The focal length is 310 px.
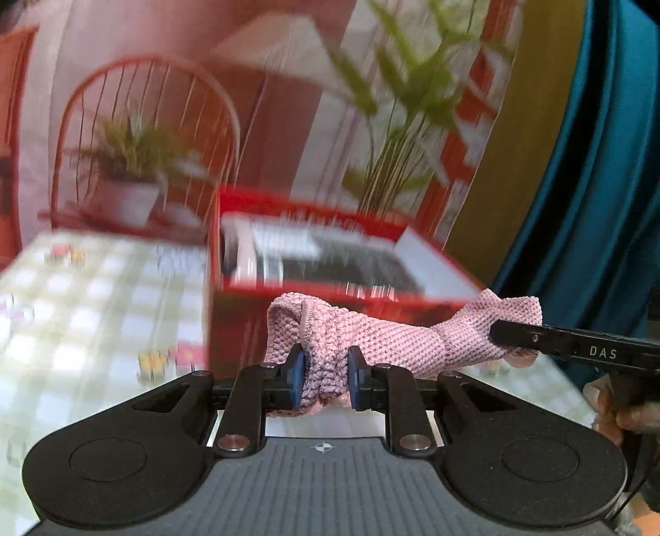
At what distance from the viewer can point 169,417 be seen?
6.4 cm

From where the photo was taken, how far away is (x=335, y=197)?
1.932 ft

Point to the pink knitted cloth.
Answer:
[383,342]

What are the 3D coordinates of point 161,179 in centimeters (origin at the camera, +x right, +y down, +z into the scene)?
(-29.9, -17.7, 49.7)

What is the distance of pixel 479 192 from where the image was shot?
2.101ft

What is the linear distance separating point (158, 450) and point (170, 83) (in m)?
0.559

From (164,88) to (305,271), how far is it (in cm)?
42.5

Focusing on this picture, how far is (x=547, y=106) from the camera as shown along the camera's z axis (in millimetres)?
535

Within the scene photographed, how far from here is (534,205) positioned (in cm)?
67.8

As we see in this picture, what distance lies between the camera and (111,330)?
0.269m

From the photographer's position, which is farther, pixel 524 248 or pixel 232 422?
pixel 524 248

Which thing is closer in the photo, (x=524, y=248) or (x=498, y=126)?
(x=498, y=126)

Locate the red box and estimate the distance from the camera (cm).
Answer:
[330, 264], 31.9 cm

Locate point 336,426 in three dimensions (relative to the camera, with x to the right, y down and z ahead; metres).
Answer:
(0.012, 0.141, 0.263)

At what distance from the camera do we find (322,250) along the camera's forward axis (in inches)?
13.27

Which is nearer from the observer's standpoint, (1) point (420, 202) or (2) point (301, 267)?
(2) point (301, 267)

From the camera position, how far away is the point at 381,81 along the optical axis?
47.4cm

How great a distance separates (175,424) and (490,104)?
0.724m

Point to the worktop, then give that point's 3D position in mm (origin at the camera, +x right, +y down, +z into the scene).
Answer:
(103, 288), at (-273, 17, 313)

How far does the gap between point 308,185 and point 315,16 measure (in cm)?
32.7
